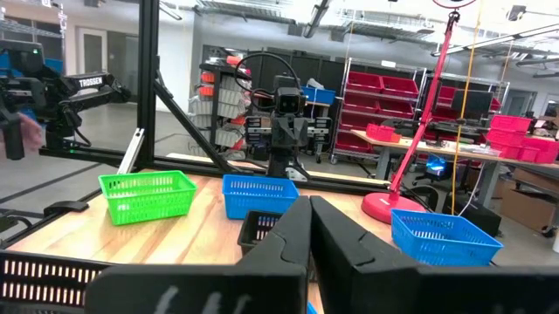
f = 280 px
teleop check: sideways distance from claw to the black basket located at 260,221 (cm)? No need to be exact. About 5 cm left.
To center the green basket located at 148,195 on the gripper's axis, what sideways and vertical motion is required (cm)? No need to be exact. Move 23 cm left and 17 cm down.
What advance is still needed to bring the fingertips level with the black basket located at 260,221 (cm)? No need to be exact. About 31 cm, forward only.
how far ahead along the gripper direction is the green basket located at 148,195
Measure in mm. Roughly 325 mm.
